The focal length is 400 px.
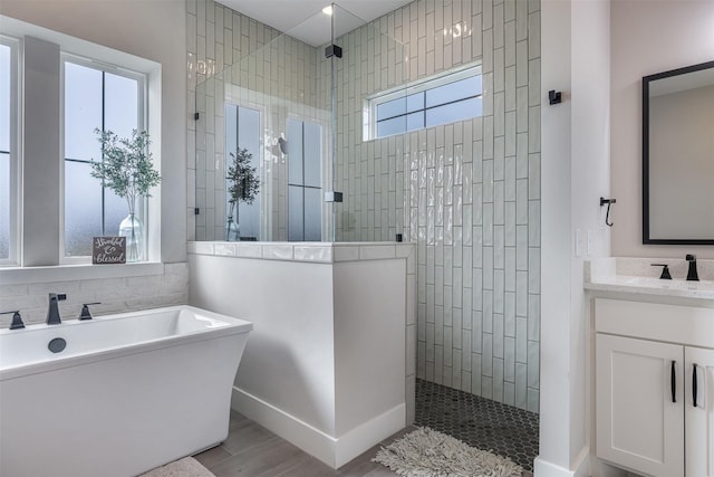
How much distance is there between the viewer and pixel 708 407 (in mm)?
1594

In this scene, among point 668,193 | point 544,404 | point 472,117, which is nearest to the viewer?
point 544,404

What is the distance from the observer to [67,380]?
5.40 feet

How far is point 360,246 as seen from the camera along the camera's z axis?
2074mm

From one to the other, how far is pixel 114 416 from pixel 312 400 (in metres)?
0.90

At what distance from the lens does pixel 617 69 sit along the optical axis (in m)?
2.36

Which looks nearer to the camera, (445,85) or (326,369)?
(326,369)

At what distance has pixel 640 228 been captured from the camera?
2.29m

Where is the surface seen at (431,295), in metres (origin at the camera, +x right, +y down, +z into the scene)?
(0.57, 0.44, 3.06)

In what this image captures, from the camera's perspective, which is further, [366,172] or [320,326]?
[366,172]

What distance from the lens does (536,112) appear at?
2.48 meters

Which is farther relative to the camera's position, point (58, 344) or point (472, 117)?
point (472, 117)

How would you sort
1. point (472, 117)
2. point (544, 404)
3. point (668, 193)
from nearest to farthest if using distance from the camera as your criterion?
point (544, 404)
point (668, 193)
point (472, 117)

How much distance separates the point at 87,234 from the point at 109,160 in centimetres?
53

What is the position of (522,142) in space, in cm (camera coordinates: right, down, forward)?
(106, -62, 254)

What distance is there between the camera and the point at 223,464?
1.97 metres

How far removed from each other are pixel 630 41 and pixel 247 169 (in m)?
2.49

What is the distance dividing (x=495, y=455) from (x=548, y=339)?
0.75m

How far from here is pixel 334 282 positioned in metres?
1.93

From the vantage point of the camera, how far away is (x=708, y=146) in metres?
2.08

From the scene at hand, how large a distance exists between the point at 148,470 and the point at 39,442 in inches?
19.6

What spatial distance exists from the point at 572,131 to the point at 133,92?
2963mm

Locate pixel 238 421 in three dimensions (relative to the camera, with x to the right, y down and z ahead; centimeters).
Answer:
(-72, 111, 240)
